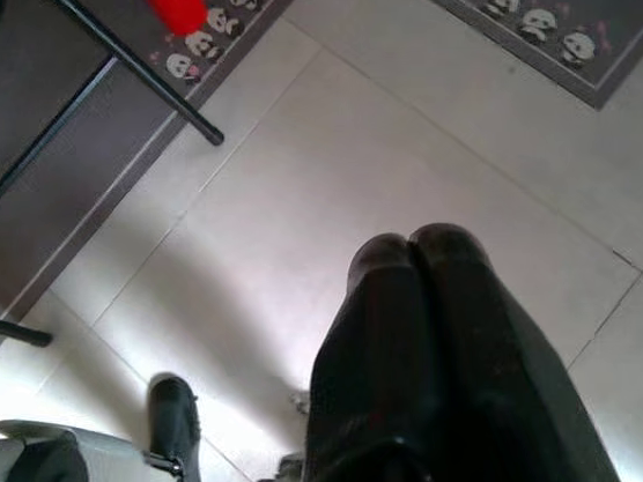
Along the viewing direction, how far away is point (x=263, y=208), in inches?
27.3 in
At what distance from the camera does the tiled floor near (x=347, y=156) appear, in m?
0.688 m
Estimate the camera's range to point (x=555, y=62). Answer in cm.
66.7 cm
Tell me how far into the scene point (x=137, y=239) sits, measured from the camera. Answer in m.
0.711 m
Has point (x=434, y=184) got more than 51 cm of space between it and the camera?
yes
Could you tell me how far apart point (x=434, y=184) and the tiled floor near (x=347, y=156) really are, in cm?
13.3 cm
